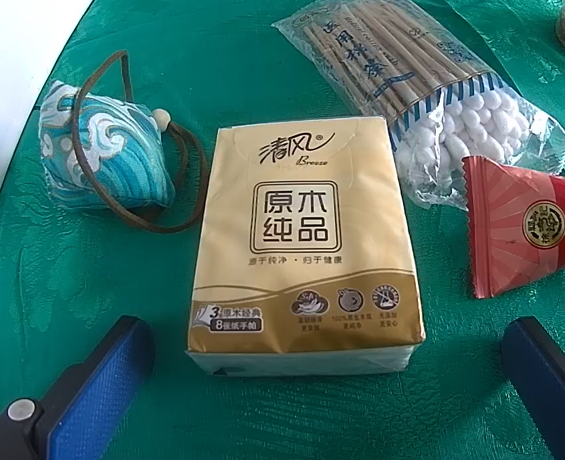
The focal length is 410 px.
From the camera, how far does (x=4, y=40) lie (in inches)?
5.99

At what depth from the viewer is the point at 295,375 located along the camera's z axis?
10.5 cm

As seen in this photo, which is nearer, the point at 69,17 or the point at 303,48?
the point at 303,48

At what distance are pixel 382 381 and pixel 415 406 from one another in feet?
0.038

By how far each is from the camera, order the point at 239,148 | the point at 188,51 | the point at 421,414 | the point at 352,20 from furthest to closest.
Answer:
the point at 188,51, the point at 352,20, the point at 239,148, the point at 421,414

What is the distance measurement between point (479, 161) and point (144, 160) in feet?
0.345

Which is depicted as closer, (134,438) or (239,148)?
(134,438)

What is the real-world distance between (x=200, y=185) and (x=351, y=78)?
7.0 cm

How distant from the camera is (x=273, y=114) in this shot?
0.537 ft

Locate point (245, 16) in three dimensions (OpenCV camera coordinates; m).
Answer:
(-0.024, -0.119, 0.210)

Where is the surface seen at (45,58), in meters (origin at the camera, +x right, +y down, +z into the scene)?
(-0.141, -0.095, 0.196)

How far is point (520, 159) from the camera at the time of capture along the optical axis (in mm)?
124

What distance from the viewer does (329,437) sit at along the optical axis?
9.8 cm

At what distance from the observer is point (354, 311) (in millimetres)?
91

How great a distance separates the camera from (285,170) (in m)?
0.114

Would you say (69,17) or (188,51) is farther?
(69,17)

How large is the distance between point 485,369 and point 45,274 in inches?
5.81

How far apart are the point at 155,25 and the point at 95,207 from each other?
13.9 centimetres

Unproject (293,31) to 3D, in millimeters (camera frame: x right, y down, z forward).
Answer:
(4, -96, 184)

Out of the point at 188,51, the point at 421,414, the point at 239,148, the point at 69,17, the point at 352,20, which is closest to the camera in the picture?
the point at 421,414

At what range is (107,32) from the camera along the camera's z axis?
0.220 metres

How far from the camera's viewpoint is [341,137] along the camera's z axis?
0.391ft

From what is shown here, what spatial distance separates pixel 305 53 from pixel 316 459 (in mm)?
160
